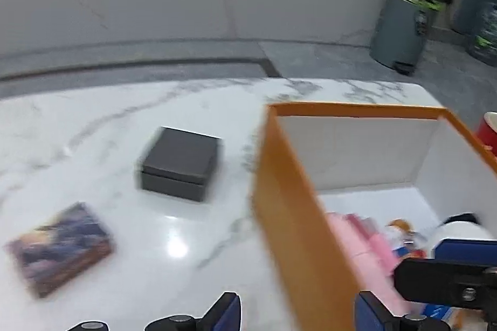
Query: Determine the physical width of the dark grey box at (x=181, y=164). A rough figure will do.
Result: 8cm or so.
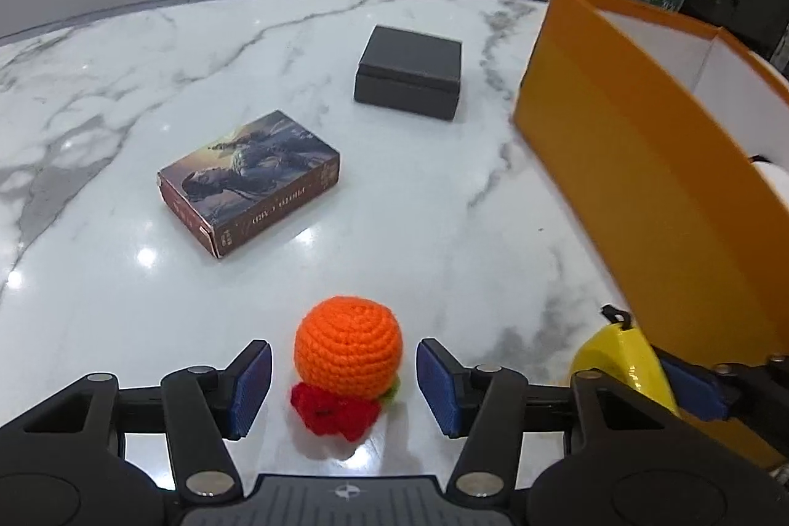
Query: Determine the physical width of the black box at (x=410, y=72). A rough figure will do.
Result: 7cm or so.
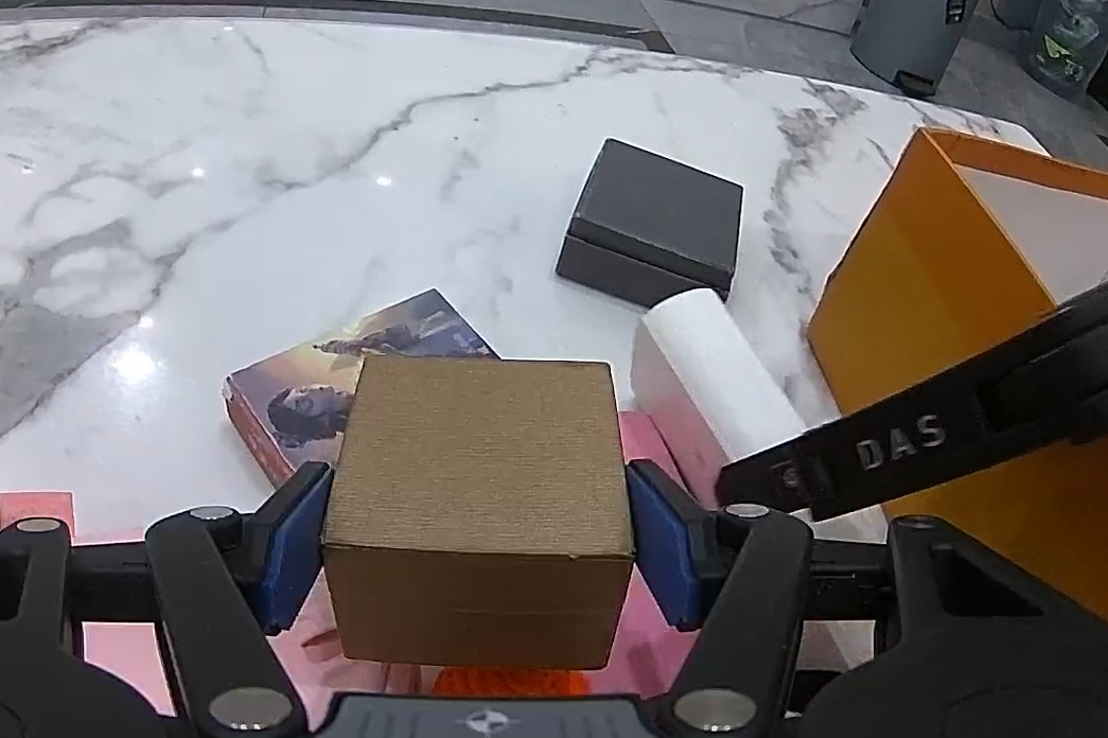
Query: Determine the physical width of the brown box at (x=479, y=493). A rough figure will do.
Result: 5cm or so.
